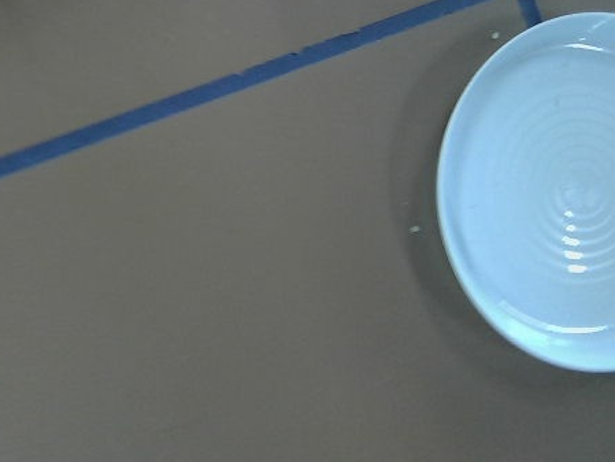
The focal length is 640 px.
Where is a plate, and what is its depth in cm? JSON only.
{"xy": [548, 162], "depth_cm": 34.3}
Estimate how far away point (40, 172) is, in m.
0.314
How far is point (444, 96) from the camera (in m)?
0.344
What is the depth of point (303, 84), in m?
0.334
